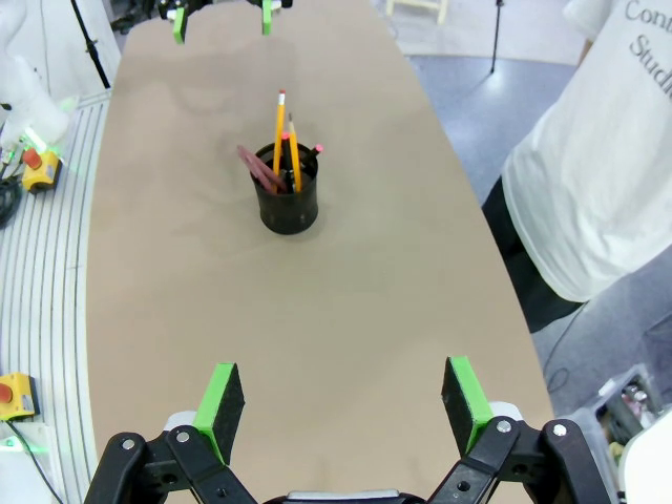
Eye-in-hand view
The brownish-red pencil near (257,167) and the holder near (286,203) sit about 0.06 m from each other.
Of the spot at pixel (499,113) and the spot at pixel (89,437), the one in front from the camera's view is the spot at pixel (89,437).
A straight line from the spot at pixel (452,91) to the spot at pixel (499,113) would be 0.30 m long.
In this image, the depth of the spot at pixel (452,91) is roughly 2.00 m.
Of the brownish-red pencil near (257,167) and the spot at pixel (481,65), the camera is closer to the brownish-red pencil near (257,167).
The estimated distance from the spot at pixel (89,437) to the spot at pixel (255,111) is 0.63 m.
From the lens, the holder near (286,203) is about 0.45 m away.
The spot at pixel (628,79) has a depth from the camera of 0.36 m.
